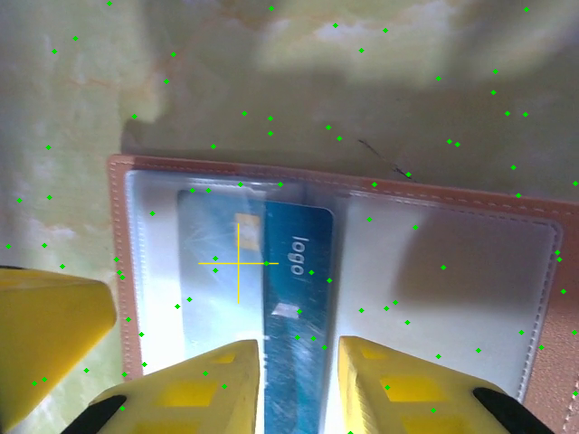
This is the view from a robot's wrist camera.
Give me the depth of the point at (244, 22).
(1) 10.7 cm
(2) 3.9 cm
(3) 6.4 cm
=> 1
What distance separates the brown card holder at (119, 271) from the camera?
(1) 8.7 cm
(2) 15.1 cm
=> 2
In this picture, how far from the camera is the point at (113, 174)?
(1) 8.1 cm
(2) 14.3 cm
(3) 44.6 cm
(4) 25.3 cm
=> 2
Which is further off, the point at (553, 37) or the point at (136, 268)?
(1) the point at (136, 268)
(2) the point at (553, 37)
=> 1
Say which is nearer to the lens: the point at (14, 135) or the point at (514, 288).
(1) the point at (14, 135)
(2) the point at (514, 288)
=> 2
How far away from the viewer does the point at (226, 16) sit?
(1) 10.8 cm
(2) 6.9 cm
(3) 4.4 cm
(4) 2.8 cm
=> 1
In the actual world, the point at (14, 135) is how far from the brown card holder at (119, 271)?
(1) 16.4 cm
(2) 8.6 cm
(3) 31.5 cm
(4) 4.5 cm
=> 2
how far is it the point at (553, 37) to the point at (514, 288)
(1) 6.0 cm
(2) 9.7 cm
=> 1
